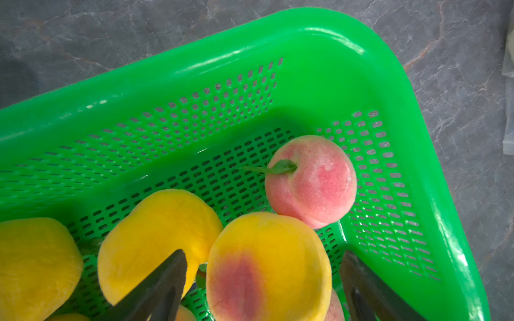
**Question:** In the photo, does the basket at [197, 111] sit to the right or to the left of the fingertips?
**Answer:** left

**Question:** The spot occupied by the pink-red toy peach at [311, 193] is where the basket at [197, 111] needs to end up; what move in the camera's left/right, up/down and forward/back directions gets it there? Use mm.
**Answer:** 78 to the right, then 52 down, then 1 back

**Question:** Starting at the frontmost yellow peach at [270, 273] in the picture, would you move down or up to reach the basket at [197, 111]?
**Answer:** up

